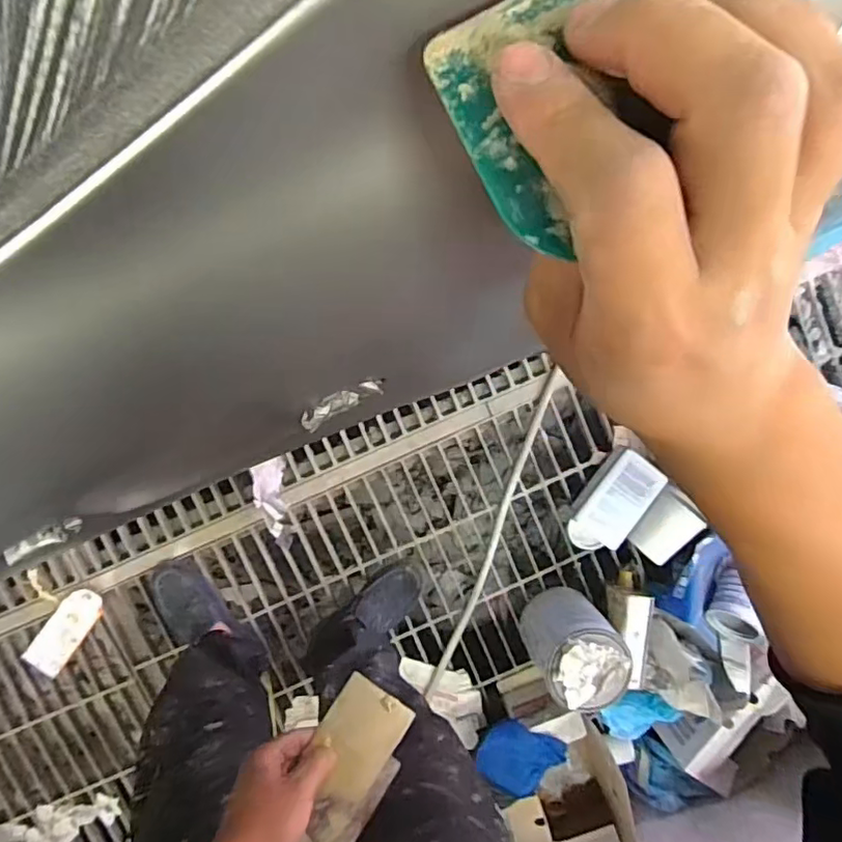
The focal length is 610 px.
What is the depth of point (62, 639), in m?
1.195
